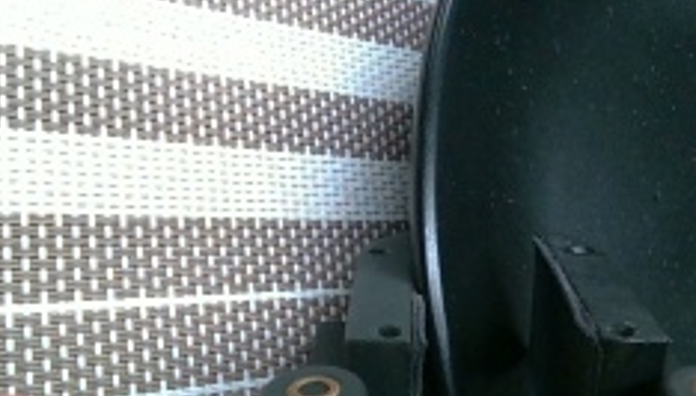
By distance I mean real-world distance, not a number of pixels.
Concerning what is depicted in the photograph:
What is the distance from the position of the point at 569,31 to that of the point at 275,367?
0.090 meters

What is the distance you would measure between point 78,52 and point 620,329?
81 mm

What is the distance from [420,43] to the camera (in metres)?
0.128

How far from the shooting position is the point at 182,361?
0.092 meters

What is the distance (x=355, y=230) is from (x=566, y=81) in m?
0.056

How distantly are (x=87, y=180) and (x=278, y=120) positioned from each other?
0.031m

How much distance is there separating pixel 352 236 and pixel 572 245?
1.45 inches

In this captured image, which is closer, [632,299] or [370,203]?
[632,299]

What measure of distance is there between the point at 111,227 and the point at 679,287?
0.124 m

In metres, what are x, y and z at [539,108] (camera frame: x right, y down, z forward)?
(0.037, -0.017, 0.121)

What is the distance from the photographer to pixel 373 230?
113 mm

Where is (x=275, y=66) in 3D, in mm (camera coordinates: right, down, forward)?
(-12, -21, 111)

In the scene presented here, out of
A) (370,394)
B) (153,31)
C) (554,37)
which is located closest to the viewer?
(370,394)

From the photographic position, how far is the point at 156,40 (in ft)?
0.334

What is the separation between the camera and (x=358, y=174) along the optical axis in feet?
0.375

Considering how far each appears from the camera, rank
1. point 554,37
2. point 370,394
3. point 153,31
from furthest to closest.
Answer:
point 554,37
point 153,31
point 370,394

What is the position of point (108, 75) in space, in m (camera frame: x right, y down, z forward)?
(-0.033, -0.017, 0.097)

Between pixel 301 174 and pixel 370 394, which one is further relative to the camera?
pixel 301 174

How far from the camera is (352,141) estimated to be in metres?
0.115

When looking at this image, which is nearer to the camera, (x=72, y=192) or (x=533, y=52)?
(x=72, y=192)

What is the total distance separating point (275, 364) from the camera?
0.098m

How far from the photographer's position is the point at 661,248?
0.145 m

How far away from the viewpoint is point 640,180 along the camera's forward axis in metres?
0.146
